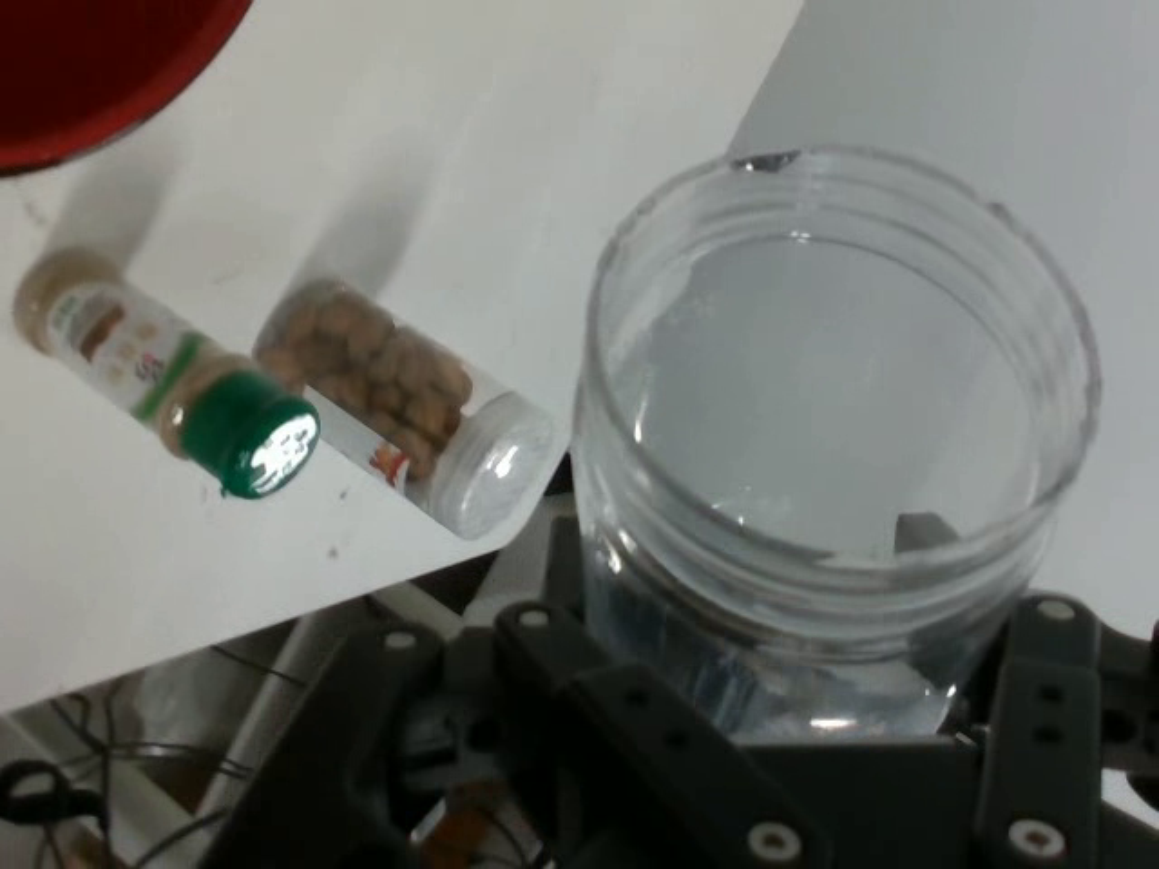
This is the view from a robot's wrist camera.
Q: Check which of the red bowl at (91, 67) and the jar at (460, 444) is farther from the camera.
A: jar
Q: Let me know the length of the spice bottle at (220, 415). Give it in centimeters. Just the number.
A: 10.7
